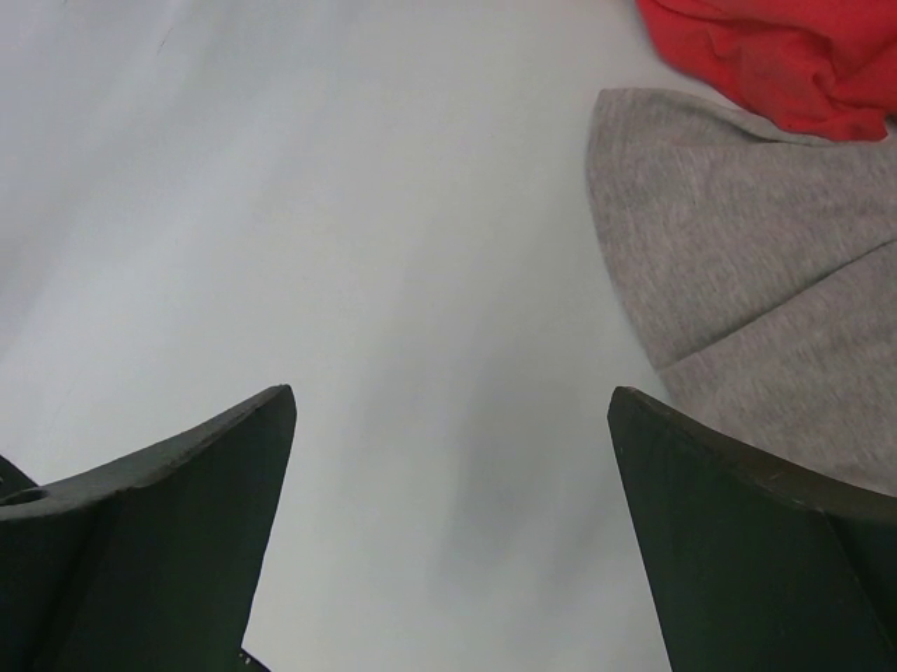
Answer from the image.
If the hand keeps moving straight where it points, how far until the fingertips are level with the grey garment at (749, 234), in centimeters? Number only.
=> 10.8
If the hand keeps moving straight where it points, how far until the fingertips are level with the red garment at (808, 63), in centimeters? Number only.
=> 15.3
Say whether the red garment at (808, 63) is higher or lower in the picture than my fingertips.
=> higher
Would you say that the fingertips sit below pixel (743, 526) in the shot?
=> no
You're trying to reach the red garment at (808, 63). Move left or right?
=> right
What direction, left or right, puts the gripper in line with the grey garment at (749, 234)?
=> right
